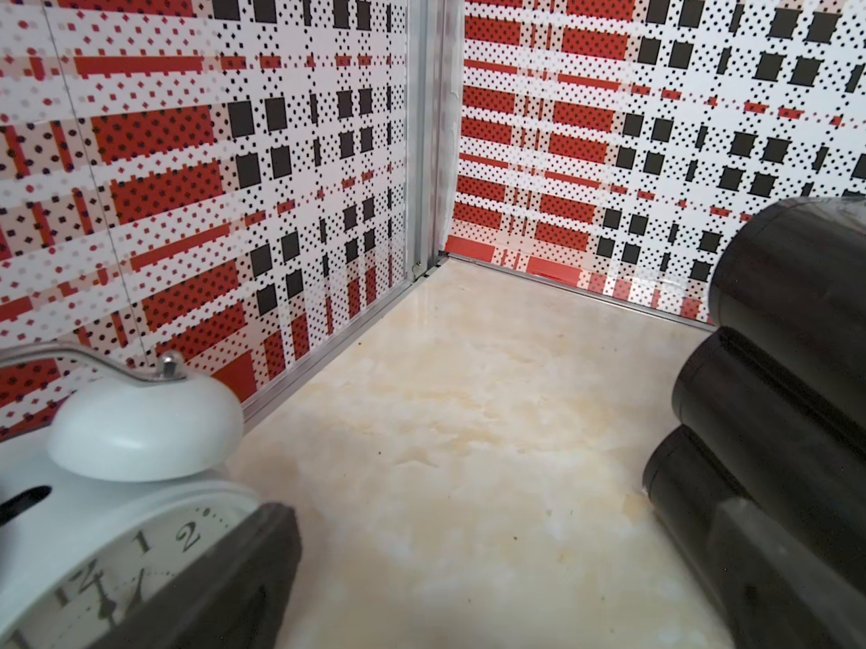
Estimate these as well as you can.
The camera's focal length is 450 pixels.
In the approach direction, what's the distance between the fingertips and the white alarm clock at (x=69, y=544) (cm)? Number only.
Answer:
0.9
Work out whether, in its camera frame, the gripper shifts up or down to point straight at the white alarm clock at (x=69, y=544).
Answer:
down
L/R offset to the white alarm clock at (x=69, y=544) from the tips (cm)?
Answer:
left by 10.9
